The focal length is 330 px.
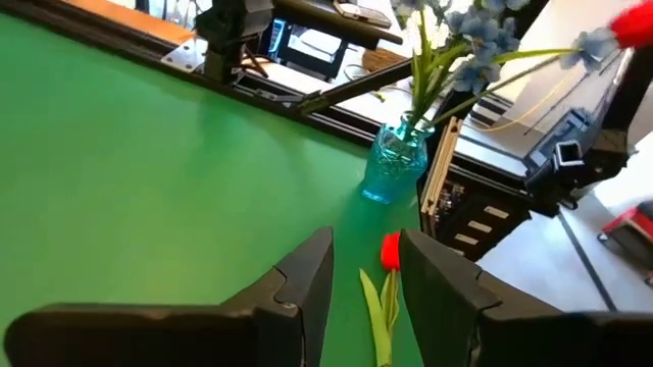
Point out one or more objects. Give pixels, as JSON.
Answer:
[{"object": "red tulip", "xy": [391, 251]}]

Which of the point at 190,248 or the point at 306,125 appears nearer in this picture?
the point at 190,248

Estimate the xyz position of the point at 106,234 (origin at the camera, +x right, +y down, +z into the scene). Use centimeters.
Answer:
(-21.2, 4.5, 31.1)

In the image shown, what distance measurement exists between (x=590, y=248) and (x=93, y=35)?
2.96 m

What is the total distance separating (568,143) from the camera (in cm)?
56.7

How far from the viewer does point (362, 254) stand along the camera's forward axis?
1.304 ft

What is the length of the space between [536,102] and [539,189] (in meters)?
2.89

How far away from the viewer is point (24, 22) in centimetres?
48.8

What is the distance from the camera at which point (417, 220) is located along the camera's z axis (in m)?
0.47

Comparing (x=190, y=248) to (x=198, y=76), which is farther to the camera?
(x=198, y=76)

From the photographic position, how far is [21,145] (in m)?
0.34

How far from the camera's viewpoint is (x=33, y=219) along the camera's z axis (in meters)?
0.30

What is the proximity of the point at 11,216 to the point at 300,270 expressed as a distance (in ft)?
1.16

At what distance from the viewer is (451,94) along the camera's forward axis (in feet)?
1.58

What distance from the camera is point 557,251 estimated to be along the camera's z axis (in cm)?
218.4

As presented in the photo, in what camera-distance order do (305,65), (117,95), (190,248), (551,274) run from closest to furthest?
(190,248) < (117,95) < (551,274) < (305,65)

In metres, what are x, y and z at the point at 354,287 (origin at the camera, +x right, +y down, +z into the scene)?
(0.027, 0.110, 0.361)

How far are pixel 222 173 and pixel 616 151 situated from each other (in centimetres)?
58.4
